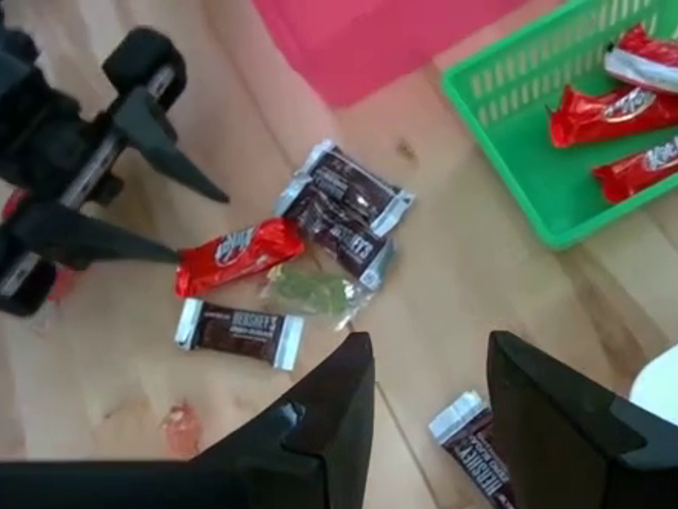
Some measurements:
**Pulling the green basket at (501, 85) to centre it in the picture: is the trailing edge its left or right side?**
right

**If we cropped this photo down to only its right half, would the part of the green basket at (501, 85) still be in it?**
yes

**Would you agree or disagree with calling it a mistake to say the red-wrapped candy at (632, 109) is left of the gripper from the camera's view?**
agree

